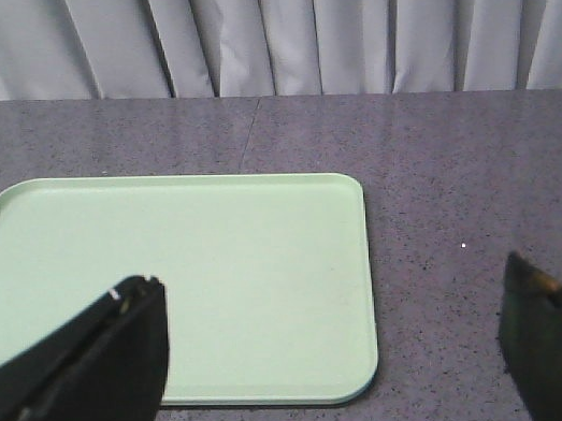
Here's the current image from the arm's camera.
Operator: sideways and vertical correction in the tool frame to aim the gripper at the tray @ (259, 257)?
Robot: Left: 5.8 cm, then down: 17.1 cm.
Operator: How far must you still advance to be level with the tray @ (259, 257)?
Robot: Roughly 31.3 cm.
